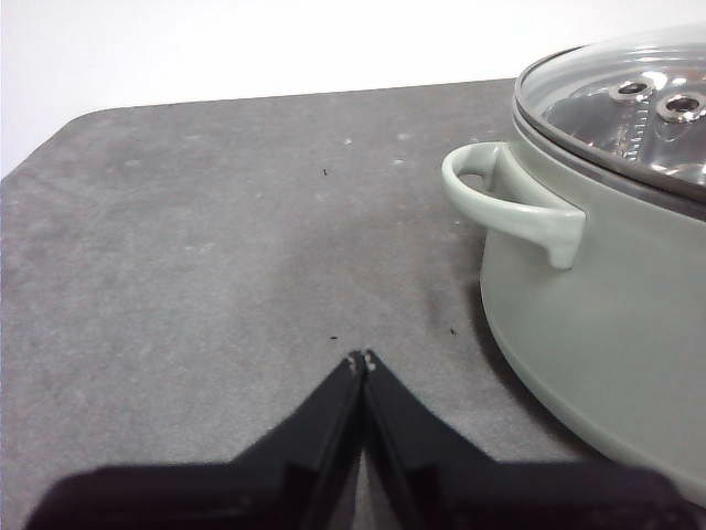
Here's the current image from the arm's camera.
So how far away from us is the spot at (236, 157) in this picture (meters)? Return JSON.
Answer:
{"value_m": 0.553}
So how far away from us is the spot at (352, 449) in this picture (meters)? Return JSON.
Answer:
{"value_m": 0.108}
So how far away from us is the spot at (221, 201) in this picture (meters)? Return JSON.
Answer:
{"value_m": 0.466}
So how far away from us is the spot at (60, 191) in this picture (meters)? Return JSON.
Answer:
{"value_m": 0.504}
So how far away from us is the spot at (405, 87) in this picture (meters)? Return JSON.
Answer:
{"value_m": 0.730}
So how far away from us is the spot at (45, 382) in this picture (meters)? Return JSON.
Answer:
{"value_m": 0.291}
